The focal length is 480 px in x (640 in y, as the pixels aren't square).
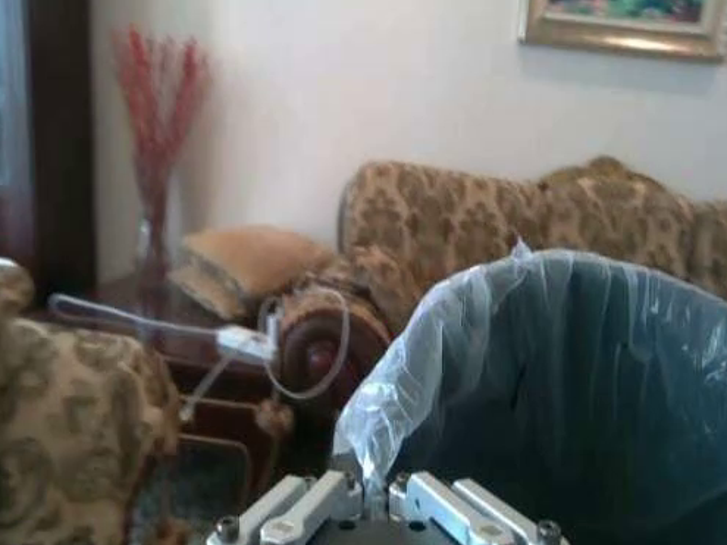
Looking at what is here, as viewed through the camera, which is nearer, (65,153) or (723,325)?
(723,325)

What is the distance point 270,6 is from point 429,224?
3.172 feet

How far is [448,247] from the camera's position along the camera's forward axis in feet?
5.79

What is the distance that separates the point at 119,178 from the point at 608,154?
210.5 centimetres

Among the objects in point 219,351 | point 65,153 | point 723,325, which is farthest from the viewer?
point 65,153

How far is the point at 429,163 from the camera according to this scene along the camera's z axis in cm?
205.8

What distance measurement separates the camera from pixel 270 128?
206.0cm

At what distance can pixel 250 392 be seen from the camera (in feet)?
4.28

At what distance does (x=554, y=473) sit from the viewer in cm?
25.7

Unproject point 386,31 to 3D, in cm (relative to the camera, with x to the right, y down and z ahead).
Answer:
(9.3, -74.4, 201.3)

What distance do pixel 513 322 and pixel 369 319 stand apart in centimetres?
100.6

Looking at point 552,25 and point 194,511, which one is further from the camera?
point 552,25

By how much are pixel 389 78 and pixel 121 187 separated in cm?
123.3

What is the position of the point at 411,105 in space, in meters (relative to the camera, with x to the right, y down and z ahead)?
(0.200, -0.525, 2.038)

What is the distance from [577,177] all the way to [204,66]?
5.090ft

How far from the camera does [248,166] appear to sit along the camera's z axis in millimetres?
2077

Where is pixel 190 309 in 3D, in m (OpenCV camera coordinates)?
(-0.601, 0.095, 1.625)

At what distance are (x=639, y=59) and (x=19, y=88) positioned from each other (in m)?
2.36

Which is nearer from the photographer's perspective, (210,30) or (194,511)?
(194,511)

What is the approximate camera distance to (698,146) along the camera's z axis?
79.72 inches

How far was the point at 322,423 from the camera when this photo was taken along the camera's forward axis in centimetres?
124.4

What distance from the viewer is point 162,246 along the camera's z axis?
1.94 m

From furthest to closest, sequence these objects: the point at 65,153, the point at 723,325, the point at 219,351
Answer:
1. the point at 65,153
2. the point at 219,351
3. the point at 723,325
